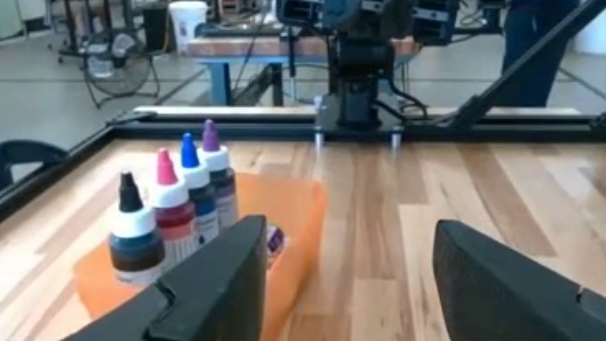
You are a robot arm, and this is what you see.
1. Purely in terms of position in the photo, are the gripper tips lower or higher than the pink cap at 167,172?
Lower.
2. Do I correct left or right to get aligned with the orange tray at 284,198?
Left.
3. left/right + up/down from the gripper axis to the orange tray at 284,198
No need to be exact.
Left 4 cm and down 14 cm.
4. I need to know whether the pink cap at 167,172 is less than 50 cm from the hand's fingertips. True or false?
True.
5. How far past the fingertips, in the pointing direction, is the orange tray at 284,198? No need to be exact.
~33 cm.
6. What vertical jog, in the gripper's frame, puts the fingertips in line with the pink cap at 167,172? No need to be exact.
Down 9 cm.
